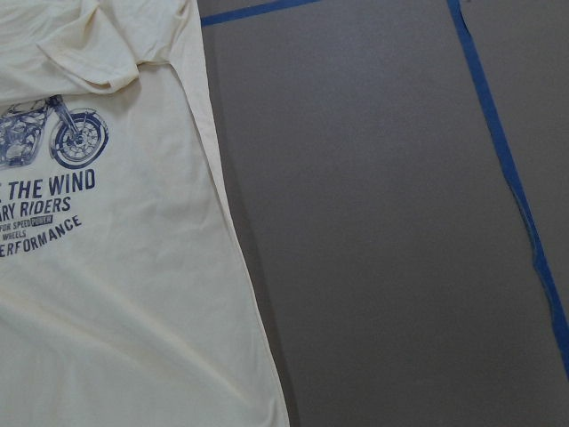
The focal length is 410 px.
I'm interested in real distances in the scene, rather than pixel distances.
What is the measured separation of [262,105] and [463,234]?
0.183 m

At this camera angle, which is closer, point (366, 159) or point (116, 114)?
point (366, 159)

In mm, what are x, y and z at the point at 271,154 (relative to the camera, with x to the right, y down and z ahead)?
(-11, -45, 323)

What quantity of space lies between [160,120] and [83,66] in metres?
0.089

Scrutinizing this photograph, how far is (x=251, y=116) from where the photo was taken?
13.18 inches

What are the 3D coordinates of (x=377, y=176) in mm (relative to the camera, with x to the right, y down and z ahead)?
(68, -27, 306)

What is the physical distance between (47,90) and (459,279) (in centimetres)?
36.5

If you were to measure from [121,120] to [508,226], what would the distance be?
0.311m

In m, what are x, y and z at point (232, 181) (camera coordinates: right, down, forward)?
(-0.042, -0.024, 0.321)

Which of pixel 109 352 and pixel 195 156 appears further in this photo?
pixel 195 156

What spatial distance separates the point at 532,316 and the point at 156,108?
32.1 cm

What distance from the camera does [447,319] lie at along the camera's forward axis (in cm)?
27.2

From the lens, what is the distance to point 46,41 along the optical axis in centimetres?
36.7

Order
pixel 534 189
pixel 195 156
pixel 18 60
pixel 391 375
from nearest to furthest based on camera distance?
pixel 391 375 → pixel 534 189 → pixel 195 156 → pixel 18 60

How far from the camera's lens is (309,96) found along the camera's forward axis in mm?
333

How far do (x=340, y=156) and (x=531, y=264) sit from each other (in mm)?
150

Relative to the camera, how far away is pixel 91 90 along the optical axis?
349 millimetres

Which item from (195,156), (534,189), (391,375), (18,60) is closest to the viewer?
(391,375)

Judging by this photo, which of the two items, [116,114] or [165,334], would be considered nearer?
[165,334]

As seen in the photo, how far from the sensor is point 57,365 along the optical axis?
292mm

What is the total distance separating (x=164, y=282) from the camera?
11.91 inches

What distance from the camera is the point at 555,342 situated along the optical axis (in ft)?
0.854

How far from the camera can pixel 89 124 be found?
348 mm
